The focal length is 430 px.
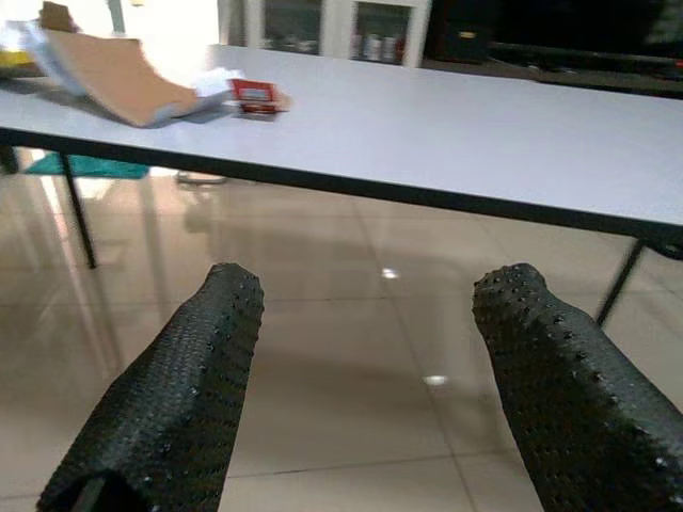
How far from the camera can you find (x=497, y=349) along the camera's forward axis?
9.1cm

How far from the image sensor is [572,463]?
64mm

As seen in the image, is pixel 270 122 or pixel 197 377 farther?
pixel 270 122

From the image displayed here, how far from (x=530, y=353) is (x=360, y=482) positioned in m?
0.865

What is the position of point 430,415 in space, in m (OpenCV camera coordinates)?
(0.193, 0.368, 0.961)

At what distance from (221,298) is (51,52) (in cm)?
53.9

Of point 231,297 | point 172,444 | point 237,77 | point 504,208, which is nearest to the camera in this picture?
point 172,444

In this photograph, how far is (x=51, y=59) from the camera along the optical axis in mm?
475

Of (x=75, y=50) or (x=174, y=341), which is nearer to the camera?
(x=174, y=341)

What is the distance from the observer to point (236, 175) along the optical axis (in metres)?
0.424

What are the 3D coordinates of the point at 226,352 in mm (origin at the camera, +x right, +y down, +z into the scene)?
(-20, 17, 73)

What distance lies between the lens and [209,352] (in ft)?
0.220

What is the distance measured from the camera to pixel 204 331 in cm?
6.9

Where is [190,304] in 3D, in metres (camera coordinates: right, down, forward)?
(-0.027, 0.010, 0.077)

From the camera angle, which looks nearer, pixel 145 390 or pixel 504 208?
pixel 145 390

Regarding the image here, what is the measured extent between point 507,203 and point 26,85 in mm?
599

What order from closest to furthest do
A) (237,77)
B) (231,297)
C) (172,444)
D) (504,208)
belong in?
(172,444) → (231,297) → (504,208) → (237,77)

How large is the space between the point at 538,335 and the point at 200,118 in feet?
1.663

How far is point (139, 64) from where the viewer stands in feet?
1.833

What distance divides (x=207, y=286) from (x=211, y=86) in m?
0.458

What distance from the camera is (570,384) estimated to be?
6.6 cm

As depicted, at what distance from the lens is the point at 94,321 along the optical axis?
1127 mm
